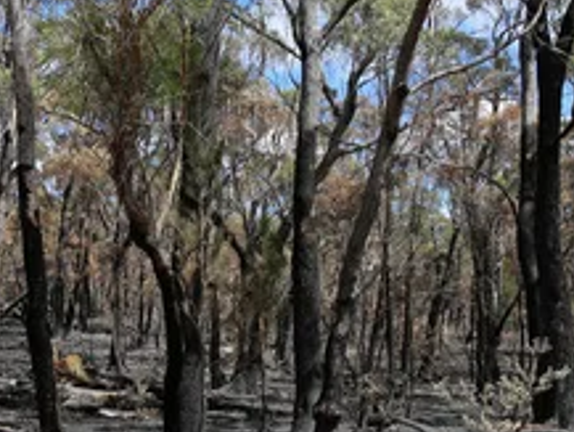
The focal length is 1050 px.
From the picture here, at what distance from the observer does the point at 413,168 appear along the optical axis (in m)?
23.7

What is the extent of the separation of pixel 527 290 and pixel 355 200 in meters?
8.82

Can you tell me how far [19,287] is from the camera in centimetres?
4353

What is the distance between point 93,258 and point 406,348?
21.4 metres

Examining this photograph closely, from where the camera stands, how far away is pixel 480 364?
24.1 meters

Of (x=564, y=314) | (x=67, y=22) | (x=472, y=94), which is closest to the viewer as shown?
(x=67, y=22)

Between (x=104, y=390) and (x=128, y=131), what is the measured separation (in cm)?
1006

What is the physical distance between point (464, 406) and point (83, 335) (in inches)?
1111

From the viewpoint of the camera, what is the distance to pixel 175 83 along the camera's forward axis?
9587mm

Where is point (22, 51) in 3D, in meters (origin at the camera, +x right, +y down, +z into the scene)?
(-2.41, -1.50, 9.49)

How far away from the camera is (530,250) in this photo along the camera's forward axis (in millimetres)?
13845

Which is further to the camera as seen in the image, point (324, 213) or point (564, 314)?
point (324, 213)

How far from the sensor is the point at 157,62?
930 centimetres

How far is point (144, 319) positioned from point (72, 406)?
26.6m

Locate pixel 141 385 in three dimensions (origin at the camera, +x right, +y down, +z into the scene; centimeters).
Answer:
(-200, 231, 1459)

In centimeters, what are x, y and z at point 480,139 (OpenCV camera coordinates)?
(443, -178, 2414)

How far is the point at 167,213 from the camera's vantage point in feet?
31.4

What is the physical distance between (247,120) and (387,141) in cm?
1187

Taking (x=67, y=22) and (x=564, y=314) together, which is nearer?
(x=67, y=22)

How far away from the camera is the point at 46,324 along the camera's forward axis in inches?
387

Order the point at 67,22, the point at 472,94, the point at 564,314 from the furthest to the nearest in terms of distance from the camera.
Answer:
the point at 472,94, the point at 564,314, the point at 67,22

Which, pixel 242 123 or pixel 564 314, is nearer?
pixel 564 314

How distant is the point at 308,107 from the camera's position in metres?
12.0
